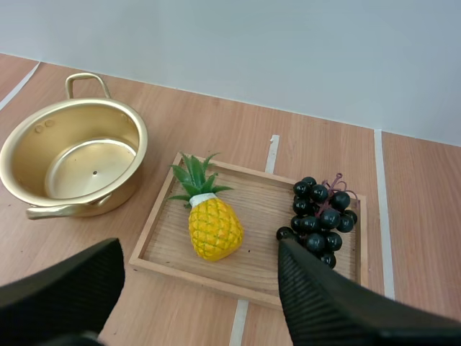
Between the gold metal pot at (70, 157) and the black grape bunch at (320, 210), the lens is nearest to the black grape bunch.
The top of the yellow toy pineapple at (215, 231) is 7 cm above the tabletop.
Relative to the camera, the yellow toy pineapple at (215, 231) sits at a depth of 28 cm.
